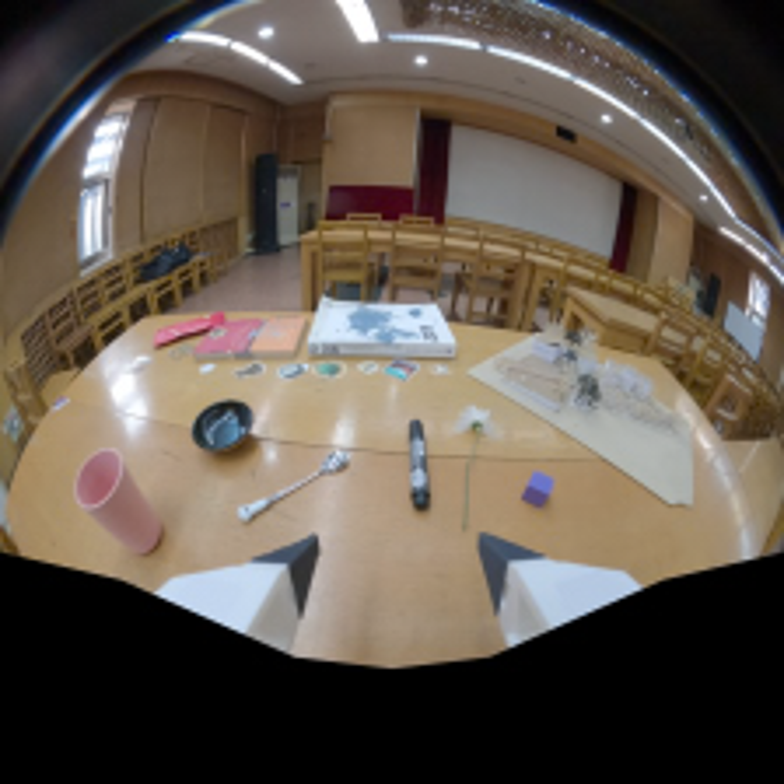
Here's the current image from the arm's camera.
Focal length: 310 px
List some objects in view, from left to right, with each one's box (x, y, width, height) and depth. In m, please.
1. black bowl: [192, 399, 60, 53], 0.384 m
2. red book: [192, 318, 70, 42], 0.566 m
3. silver spoon: [238, 452, 112, 70], 0.361 m
4. orange book: [242, 315, 66, 45], 0.591 m
5. small sticker: [276, 364, 32, 18], 0.519 m
6. white box: [308, 298, 147, 59], 0.603 m
7. small sticker: [312, 360, 34, 18], 0.534 m
8. wooden chair: [318, 228, 60, 73], 2.222 m
9. small sticker: [385, 360, 35, 22], 0.550 m
10. wooden chair: [388, 228, 56, 73], 2.330 m
11. black marker: [410, 420, 20, 91], 0.353 m
12. wooden chair: [452, 238, 73, 88], 2.480 m
13. purple cube: [522, 472, 31, 36], 0.313 m

